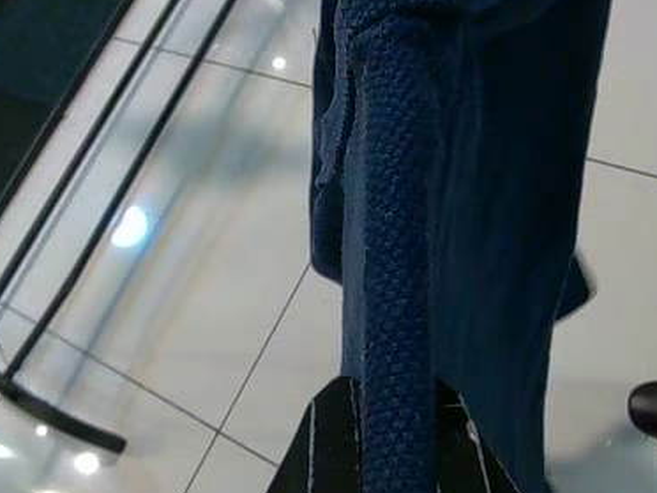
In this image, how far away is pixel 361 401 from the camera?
77 millimetres

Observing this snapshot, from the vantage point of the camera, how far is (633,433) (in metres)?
0.761

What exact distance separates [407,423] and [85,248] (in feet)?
3.585

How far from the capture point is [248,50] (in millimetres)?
1174

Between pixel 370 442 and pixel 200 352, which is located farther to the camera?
pixel 200 352

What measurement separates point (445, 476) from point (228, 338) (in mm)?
907

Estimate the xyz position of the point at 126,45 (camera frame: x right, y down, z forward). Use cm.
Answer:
(-34.9, -34.5, 125.7)

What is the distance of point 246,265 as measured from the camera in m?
1.001

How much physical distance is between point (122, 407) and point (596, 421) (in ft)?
1.999

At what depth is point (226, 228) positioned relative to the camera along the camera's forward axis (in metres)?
1.038

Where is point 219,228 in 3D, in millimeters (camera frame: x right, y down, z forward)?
(-157, -25, 1041)

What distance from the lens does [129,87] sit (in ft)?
3.984

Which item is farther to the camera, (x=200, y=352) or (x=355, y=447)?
(x=200, y=352)

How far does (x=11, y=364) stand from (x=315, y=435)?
106.9 centimetres

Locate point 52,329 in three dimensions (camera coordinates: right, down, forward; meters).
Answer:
(-0.416, 0.125, 1.064)

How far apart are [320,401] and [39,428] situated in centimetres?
103.5

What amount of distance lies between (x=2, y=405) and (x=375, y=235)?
1111mm

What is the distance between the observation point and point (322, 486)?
7.1 centimetres

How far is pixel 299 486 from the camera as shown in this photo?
7.2 cm

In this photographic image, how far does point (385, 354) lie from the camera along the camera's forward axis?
0.075 metres

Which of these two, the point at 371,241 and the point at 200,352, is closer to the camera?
the point at 371,241
